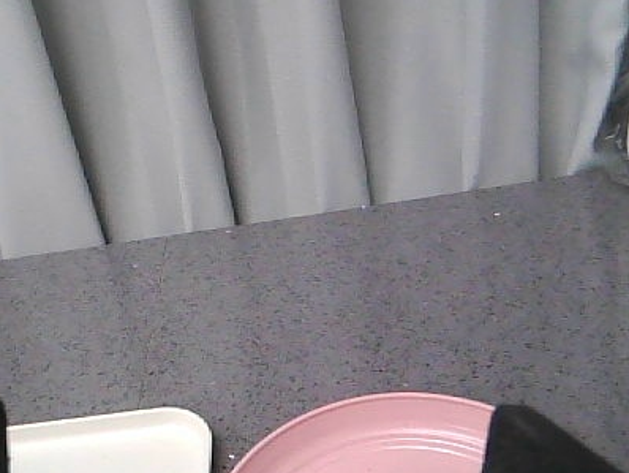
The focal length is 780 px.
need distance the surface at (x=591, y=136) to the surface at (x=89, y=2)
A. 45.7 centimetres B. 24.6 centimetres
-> A.
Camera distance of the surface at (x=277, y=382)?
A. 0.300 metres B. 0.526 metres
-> B.
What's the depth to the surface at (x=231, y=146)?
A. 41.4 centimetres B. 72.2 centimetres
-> B.
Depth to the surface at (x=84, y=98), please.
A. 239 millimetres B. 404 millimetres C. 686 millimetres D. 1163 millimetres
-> C.
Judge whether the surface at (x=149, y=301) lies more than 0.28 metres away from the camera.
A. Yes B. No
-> A.
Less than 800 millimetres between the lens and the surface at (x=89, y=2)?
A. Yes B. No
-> A.
